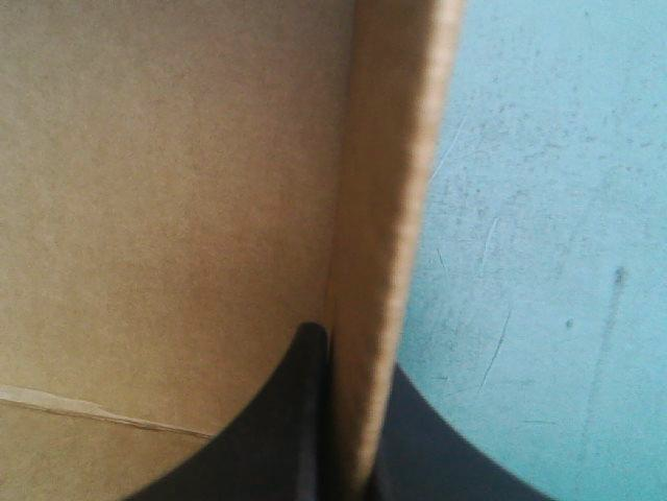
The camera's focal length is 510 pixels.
### Please tell me the depth of the spot at (453, 361) as seen from the camera. (in cm)
The camera is 28.3 centimeters from the spot at (453, 361).

### From this vantage point, how far off is the spot at (655, 297)? (in cm)
The spot at (655, 297) sits about 28.0 centimeters away.

### From where this photo was taken, how far away is the spot at (502, 109)? (in cm)
Close to 29.0 centimeters.

### In terms of distance to the camera, which is greater: the spot at (508, 449) or the spot at (305, 409)?
Farther: the spot at (508, 449)

### Tell me the distance between the spot at (559, 334) and the spot at (502, 109). (in cm)
That's roughly 12.7 centimeters.

### At what distance from the camera does the spot at (559, 334) appear? (in cm)
It's roughly 28.1 centimeters from the lens.

